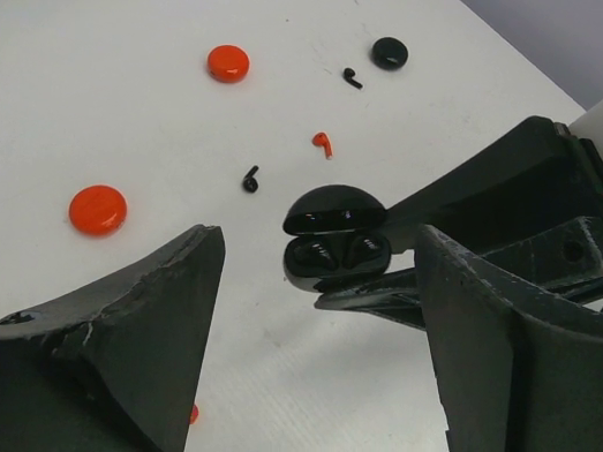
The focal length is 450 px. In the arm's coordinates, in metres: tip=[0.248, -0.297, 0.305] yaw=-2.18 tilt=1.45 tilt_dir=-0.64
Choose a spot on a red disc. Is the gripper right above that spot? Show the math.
Red disc: at (98, 209)
Spot straight below the gripper: (244, 375)
Gap right in the picture ≈ -0.147 m
Gap up in the picture ≈ 0.130 m
Picture right, in the arm's axes = (cos(yaw), sin(yaw)) = (cos(-2.18), sin(-2.18)) = (-0.572, -0.820)
Picture up, in the arm's axes = (-sin(yaw), cos(yaw)) = (0.820, -0.572)
Move = gap right · picture right + gap up · picture up = -0.147 · (-0.572, -0.820) + 0.130 · (0.820, -0.572) = (0.191, 0.046) m
Target = tip + move = (0.248, -0.297) + (0.191, 0.046) = (0.439, -0.251) m
Distance to move = √(0.191² + 0.046²) = 0.196 m
Lined up (within 0.02 m)? 0.196 ≥ 0.02, so no
